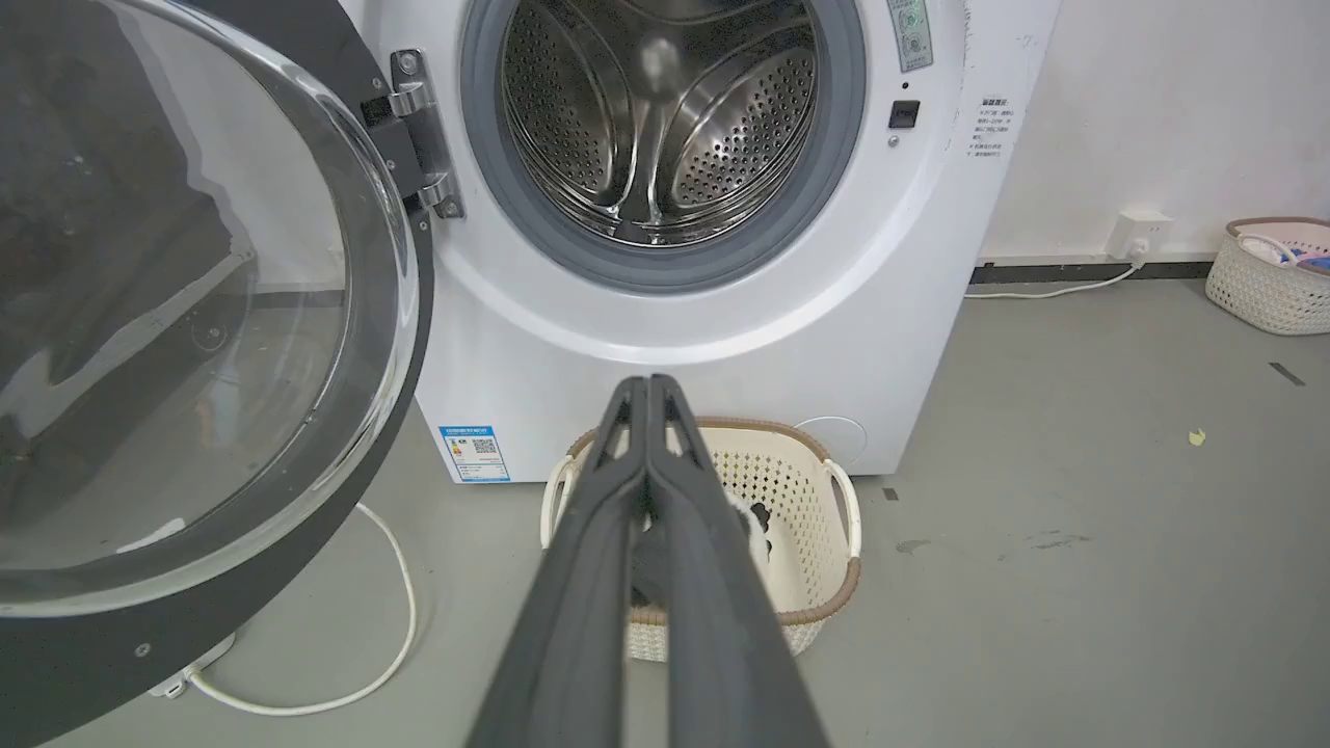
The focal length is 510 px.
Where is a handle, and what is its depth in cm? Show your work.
Position in the image: (833, 469)
Endpoints: (835, 464), (860, 548)
Apparent span = √((860 - 835)² + (548 - 464)²) = 88 px
Physical span ≈ 8.9 cm
Depth = focal length · physical span / apparent span = 510 · 8.9 / 88 = 51.6 cm
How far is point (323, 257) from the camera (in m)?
0.346
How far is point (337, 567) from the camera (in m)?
0.638
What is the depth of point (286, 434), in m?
0.349
